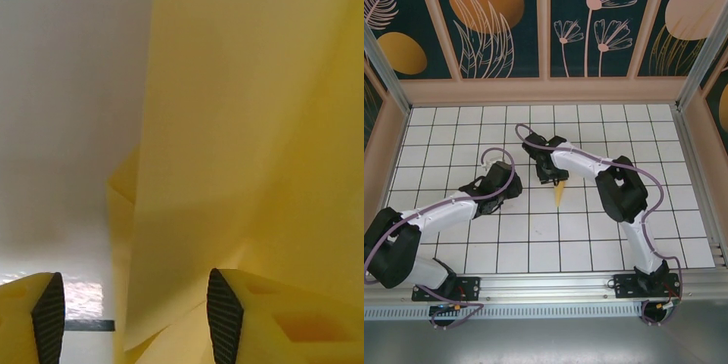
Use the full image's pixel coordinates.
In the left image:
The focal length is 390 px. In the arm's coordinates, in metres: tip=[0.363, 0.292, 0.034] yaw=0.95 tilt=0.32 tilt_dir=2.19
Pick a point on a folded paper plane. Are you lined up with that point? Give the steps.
Folded paper plane: at (255, 105)
Where the gripper would land: (128, 256)
Offset right in the image: about 0.037 m
Offset up in the image: about 0.043 m
Image right, in the arm's axes = (cos(yaw), sin(yaw)) = (cos(0.95), sin(0.95)) = (0.582, 0.813)
Image up, in the arm's axes = (-sin(yaw), cos(yaw)) = (-0.813, 0.582)
Move = offset right * image right + offset up * image up = 0.037 * (0.582, 0.813) + 0.043 * (-0.813, 0.582) = (-0.013, 0.055) m
New position = tip + move = (0.363, 0.292) + (-0.013, 0.055) = (0.350, 0.347) m
Length of the move = sqrt((-0.013)^2 + 0.055^2) = 0.057 m
Lined up (within 0.02 m)? 0.057 >= 0.02, so no
